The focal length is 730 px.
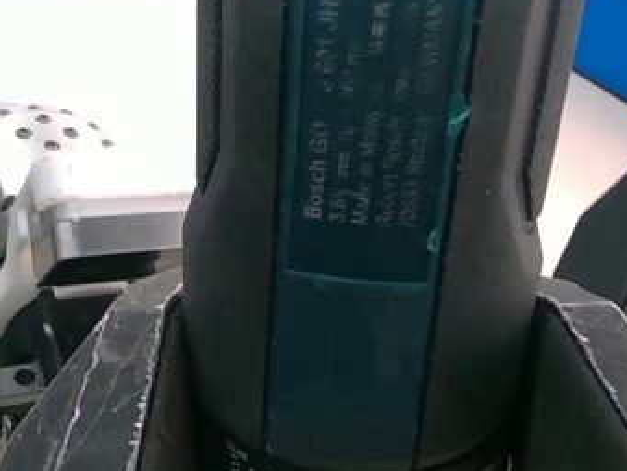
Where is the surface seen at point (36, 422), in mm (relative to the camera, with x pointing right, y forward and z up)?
(-24, 63, -16)

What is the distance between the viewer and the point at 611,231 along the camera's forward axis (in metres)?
0.199

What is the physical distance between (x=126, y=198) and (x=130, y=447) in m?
0.123

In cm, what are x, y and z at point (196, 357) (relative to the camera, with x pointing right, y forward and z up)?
(-1.2, 7.6, -1.3)

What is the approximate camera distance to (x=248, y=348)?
7.0cm

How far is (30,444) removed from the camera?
0.062 m

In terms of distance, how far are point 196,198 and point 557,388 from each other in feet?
0.131

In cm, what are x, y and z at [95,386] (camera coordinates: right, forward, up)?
(-2.0, 6.6, -1.4)

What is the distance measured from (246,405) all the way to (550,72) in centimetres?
4.3

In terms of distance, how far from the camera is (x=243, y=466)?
0.251 ft

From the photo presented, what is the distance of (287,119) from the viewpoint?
62 mm

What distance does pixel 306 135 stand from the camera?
62 mm

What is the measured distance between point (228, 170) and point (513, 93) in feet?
0.084

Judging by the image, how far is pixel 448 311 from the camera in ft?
0.220

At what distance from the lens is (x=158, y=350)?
0.071 metres

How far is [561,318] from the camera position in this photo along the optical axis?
0.245 ft

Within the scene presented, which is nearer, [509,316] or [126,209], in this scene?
[509,316]

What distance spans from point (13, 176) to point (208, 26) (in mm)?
208

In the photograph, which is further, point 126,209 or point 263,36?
point 126,209

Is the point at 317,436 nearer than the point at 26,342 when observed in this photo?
Yes
